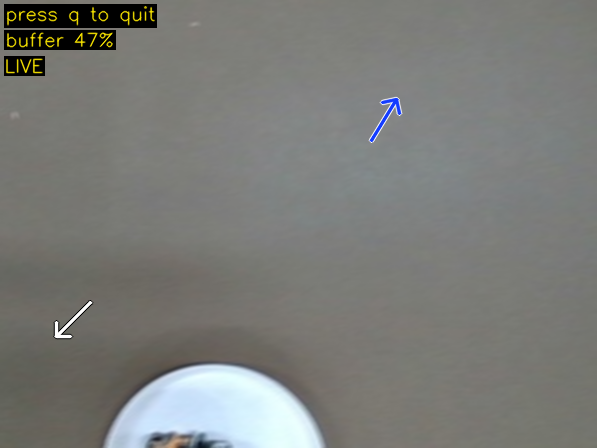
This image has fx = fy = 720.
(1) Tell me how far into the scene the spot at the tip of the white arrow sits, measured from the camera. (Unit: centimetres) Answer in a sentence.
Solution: The spot at the tip of the white arrow appears at a camera distance of 59.3 cm.
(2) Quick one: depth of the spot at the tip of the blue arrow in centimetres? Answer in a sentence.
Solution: The distance from the camera to the spot at the tip of the blue arrow comes out to 60.5 cm.
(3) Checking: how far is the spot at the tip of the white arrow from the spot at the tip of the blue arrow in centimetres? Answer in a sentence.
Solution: The real-world distance between the spot at the tip of the white arrow and the spot at the tip of the blue arrow is approximately 34.5 cm.
